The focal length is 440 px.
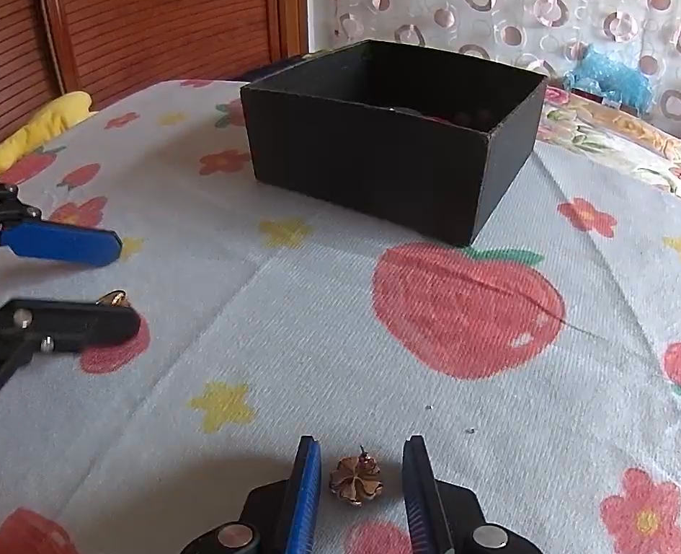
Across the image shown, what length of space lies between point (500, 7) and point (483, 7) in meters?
0.076

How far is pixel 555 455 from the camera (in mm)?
119

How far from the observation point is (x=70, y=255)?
183 millimetres

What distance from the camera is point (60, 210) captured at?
24.8 centimetres

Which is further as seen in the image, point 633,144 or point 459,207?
point 633,144

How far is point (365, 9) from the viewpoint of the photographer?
6.354 ft

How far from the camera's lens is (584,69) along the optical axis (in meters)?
1.580

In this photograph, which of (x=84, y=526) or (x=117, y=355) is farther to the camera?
(x=117, y=355)

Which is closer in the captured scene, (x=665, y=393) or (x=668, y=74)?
(x=665, y=393)

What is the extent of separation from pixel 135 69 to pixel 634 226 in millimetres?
1036

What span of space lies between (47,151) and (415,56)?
1.065 ft

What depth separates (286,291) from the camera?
178mm

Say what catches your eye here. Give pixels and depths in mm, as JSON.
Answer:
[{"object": "flower-shaped earring", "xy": [357, 480], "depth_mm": 113}]

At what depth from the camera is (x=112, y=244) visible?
0.193 meters

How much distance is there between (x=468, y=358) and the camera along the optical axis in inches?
5.88

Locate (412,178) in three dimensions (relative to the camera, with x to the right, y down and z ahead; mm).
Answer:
(30, -43, 186)

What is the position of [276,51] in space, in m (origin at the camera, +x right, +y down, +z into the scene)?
(-0.208, -0.727, 1.286)

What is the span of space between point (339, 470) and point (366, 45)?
270 mm
